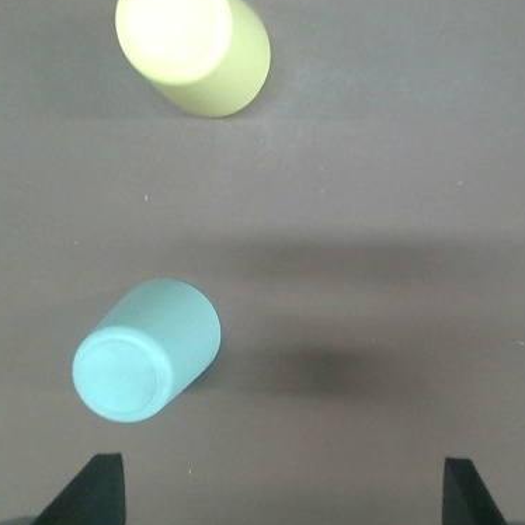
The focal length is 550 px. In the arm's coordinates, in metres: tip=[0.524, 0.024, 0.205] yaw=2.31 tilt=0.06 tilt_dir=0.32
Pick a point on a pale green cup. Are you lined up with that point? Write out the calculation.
Pale green cup: pixel (198, 41)
Where the gripper would land: (314, 307)
Offset right in the picture ≈ -0.049 m
Offset up in the picture ≈ 0.152 m
Picture right, in the arm's axes = (cos(yaw), sin(yaw)) = (cos(2.31), sin(2.31)) = (-0.674, 0.739)
Picture up, in the arm's axes = (-sin(yaw), cos(yaw)) = (-0.739, -0.674)
Move = offset right × picture right + offset up × picture up = -0.049 × (-0.674, 0.739) + 0.152 × (-0.739, -0.674) = (-0.079, -0.139) m
New position = tip + move = (0.524, 0.024) + (-0.079, -0.139) = (0.445, -0.115) m
Length of the move = √((-0.079)² + (-0.139)²) = 0.160 m
Lined up (within 0.02 m)? 0.160 ≥ 0.02, so no
